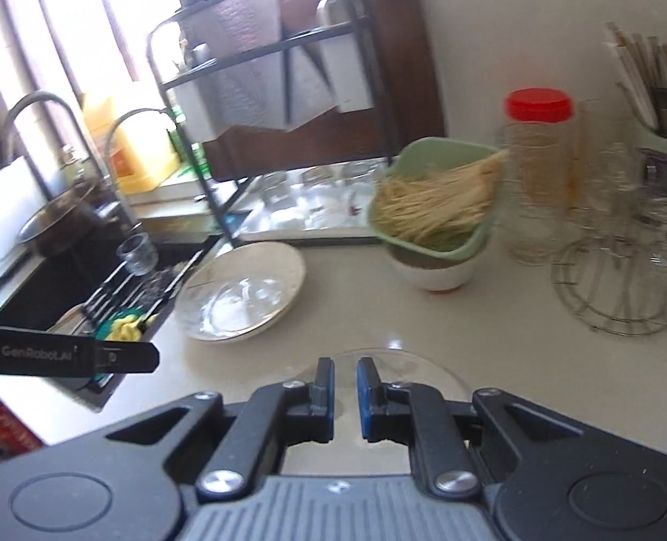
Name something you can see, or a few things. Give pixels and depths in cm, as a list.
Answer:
- stacked plate [404, 366]: 35.8 cm

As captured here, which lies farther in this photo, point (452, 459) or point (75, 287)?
point (75, 287)

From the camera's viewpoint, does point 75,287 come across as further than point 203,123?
Yes

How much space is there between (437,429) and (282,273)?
1.557ft

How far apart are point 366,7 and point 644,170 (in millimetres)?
388

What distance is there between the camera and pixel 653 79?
32.1 centimetres

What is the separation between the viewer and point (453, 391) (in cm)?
32.4

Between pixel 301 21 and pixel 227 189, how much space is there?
1.337 feet

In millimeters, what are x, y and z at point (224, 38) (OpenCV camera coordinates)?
(-136, -287, 419)

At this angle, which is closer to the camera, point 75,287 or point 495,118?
point 495,118

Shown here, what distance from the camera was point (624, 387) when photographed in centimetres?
28.9

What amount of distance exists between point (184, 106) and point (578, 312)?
0.56 meters

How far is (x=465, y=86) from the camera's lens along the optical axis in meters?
0.51

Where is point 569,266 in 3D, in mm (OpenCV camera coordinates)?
(286, -5, 421)

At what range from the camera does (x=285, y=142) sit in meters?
0.58

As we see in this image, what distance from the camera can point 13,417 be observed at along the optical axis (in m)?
0.46

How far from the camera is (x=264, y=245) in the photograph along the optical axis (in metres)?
0.57

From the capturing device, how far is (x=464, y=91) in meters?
0.52
